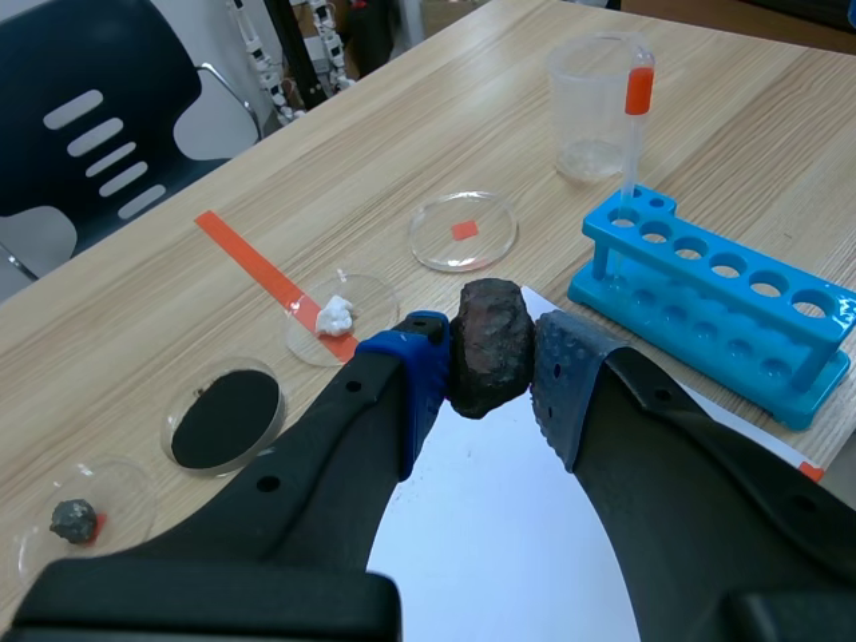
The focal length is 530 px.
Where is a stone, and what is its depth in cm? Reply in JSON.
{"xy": [491, 327], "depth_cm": 11.9}
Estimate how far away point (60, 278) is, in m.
0.512
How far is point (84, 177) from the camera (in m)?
1.012
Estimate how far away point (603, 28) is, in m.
0.618
